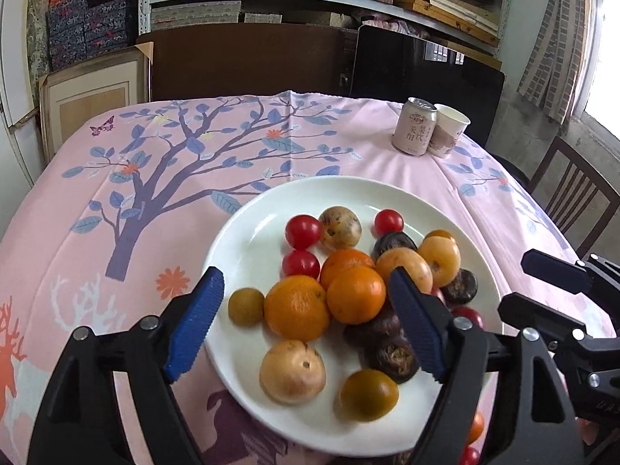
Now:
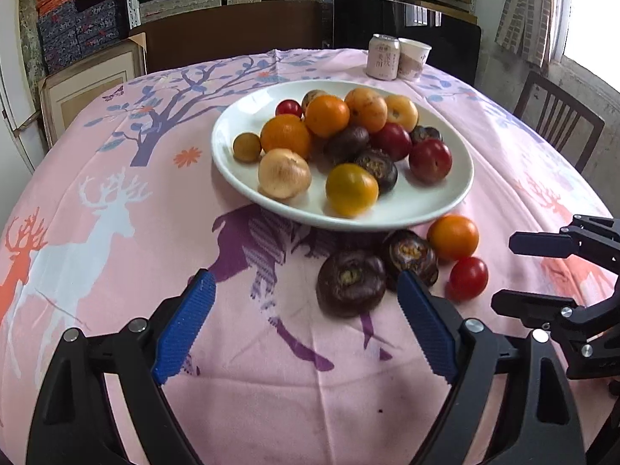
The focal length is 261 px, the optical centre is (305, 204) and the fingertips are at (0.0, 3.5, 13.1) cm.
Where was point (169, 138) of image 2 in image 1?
[152, 236]
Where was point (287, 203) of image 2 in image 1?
[292, 411]
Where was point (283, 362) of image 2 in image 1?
out of view
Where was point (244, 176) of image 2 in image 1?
[243, 350]
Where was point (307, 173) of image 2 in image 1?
[321, 377]
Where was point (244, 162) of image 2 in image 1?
[242, 325]
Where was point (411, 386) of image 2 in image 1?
out of view
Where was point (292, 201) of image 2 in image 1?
[299, 407]
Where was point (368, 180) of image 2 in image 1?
[388, 389]
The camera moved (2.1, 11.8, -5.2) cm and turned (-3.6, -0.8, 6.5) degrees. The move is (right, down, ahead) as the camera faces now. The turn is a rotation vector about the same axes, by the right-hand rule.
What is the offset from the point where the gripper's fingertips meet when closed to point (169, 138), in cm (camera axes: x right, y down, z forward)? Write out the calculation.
Same point in image 1: (152, 236)
Lens distortion: too large to triangulate
Depth ≈ 28.5 cm
Right of the camera ≈ -16.9 cm
Down from the camera ≈ -8.2 cm
From the fingertips = (right, down, depth) − fingertips = (-16.9, -8.2, 28.5) − (0.0, 3.5, 13.1) = (-16.9, -11.7, 15.4) cm
Would closing now pinch that exact spot? no
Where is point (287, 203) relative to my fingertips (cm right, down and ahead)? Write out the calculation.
Same point in image 1: (292, 411)
Lens distortion: too large to triangulate
Depth ≈ 19.6 cm
Right of the camera = (x − centre x) × depth / focal length = (287 − 305) × 19.6 / 261 = -1.4 cm
Down from the camera = (y − centre y) × depth / focal length = (203 − 204) × 19.6 / 261 = -0.1 cm
From the fingertips = (right, down, depth) − fingertips = (-1.4, -0.1, 19.6) − (0.0, 3.5, 13.1) = (-1.4, -3.6, 6.5) cm
Would closing now pinch that exact spot? no
